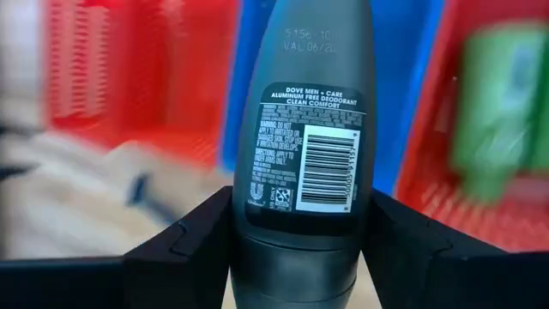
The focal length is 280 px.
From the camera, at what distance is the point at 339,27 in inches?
3.12

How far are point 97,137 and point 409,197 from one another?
26.4 cm

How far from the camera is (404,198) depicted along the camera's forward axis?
0.543 feet

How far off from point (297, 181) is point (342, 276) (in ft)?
0.106

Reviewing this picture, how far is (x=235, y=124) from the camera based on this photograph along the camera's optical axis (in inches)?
7.59

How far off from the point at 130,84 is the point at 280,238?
0.233 meters

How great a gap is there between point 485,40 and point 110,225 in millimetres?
401

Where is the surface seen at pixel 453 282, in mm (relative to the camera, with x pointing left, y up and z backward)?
(-35, -25, -54)

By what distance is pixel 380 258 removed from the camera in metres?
0.082

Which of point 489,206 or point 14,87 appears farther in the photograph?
point 14,87

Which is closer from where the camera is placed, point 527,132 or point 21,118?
point 527,132

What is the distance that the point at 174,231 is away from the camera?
69 mm

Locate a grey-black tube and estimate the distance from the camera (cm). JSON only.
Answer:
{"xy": [302, 129], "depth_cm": 7.6}

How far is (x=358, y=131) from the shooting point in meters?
0.078

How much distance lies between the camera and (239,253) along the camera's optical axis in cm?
8.4

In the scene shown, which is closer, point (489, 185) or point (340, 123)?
point (340, 123)

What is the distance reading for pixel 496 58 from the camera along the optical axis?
0.480 ft

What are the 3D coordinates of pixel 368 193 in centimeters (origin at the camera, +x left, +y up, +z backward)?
(-2.9, -1.2, -8.3)
